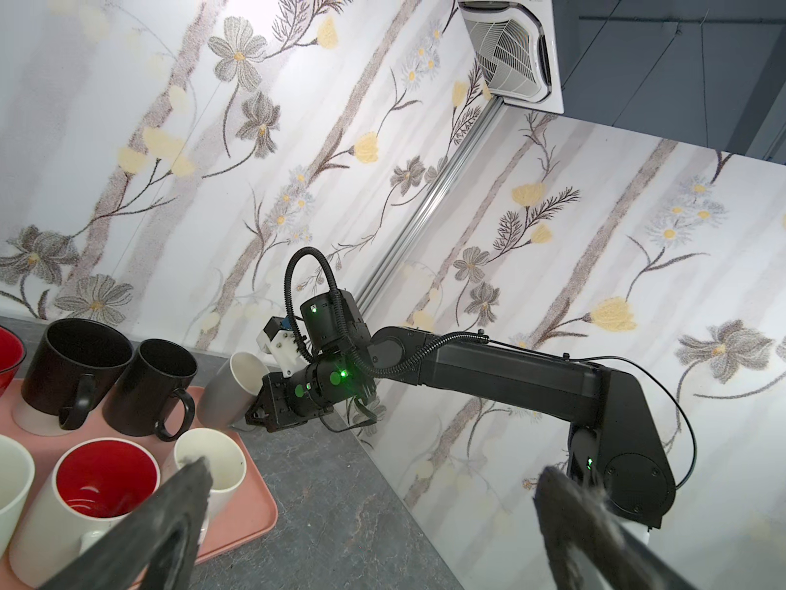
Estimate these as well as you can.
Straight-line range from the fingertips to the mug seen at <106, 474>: fifteen inches.
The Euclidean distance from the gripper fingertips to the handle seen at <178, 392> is seventeen inches.
